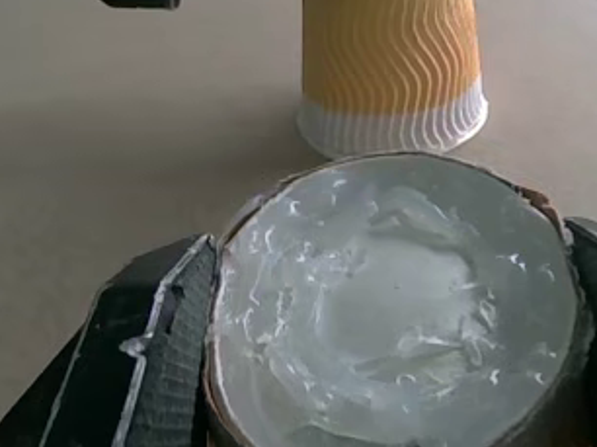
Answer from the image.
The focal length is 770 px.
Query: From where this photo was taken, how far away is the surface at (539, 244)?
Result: Roughly 100 millimeters.
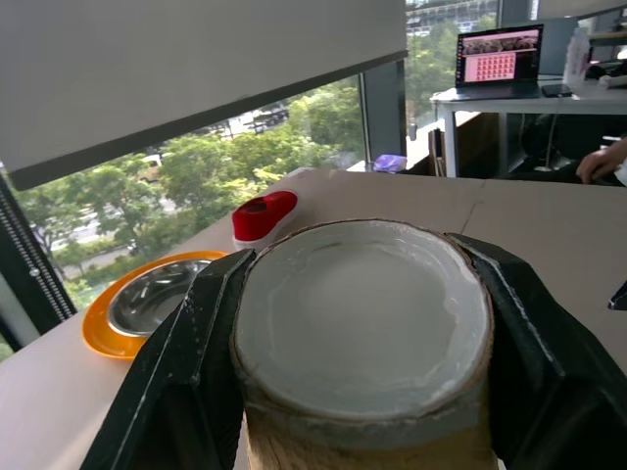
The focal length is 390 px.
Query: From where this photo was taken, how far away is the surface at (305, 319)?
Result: Roughly 73 millimeters.
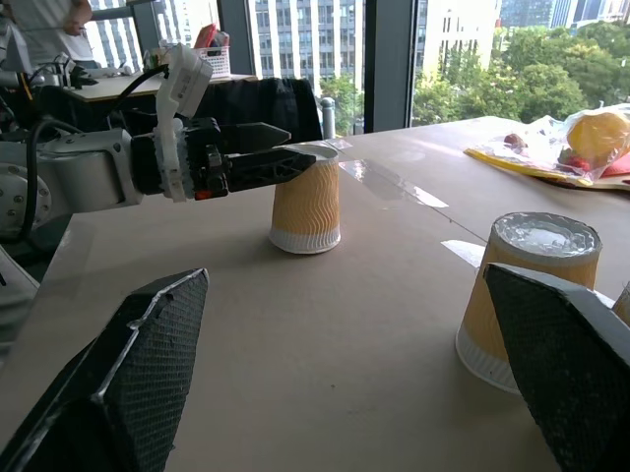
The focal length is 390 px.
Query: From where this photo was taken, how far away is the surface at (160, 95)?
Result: Roughly 279 millimeters.
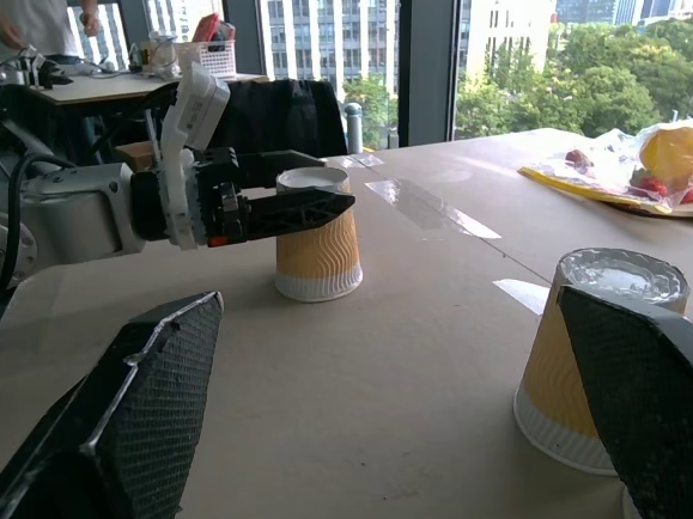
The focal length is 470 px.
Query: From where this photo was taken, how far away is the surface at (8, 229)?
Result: Roughly 262 millimeters.
